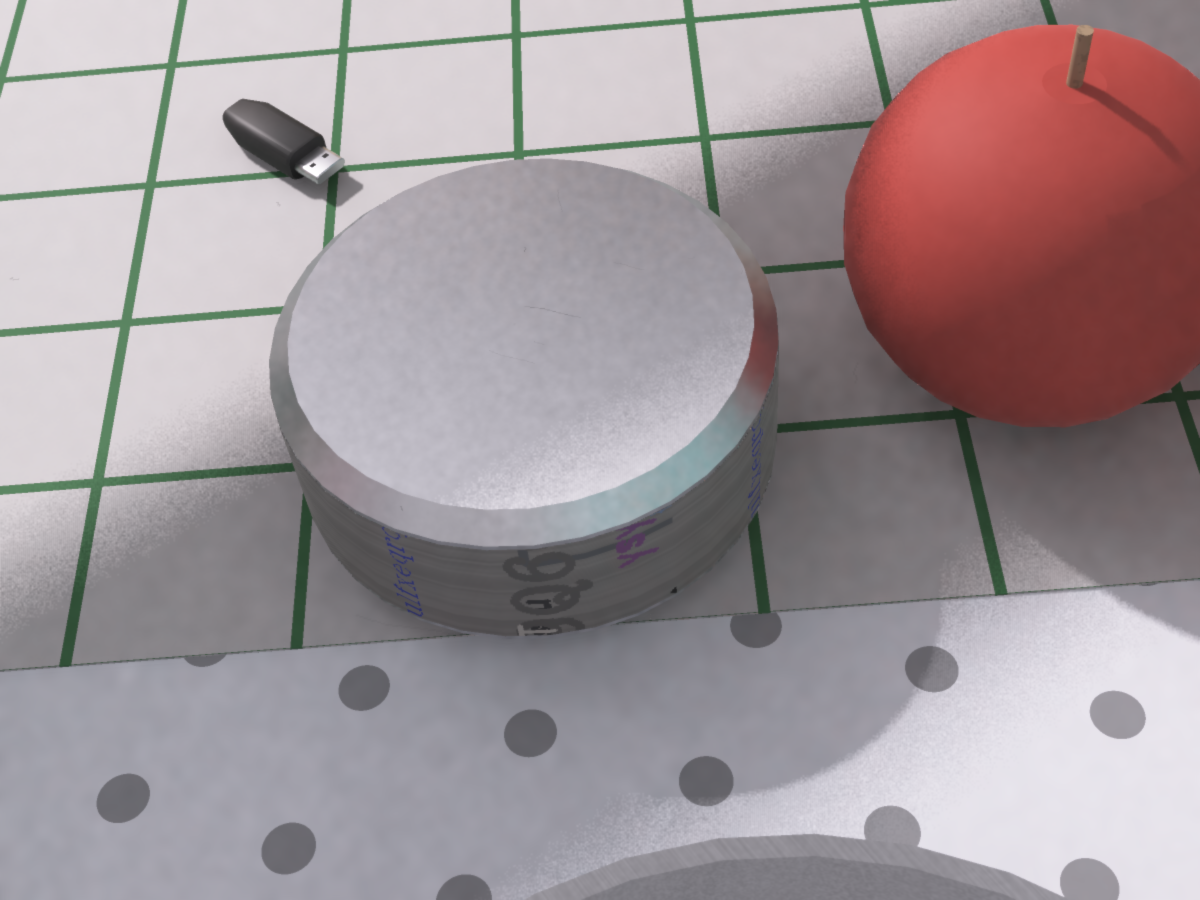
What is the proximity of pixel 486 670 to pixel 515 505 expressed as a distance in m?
0.037

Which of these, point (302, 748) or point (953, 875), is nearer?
point (953, 875)

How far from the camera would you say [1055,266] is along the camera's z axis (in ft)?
0.807

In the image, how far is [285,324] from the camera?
0.274 meters

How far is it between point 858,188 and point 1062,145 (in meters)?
0.036

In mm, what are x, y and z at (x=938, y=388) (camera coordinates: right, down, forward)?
(56, -10, 272)

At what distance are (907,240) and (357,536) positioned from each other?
0.099m

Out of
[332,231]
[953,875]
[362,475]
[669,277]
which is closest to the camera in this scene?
[953,875]

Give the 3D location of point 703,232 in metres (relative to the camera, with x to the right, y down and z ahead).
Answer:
(0.018, -0.037, 0.278)

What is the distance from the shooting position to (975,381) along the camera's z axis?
263 millimetres

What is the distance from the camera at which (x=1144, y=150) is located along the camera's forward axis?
247 mm

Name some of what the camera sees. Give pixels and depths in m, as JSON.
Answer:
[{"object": "plug", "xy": [281, 140], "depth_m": 0.341}]

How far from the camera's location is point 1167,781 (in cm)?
24.9

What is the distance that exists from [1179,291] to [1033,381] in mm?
26

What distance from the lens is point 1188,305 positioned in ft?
0.826

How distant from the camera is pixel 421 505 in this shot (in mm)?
248

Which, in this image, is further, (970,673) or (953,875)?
(970,673)

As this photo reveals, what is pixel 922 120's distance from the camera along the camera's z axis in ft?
0.854
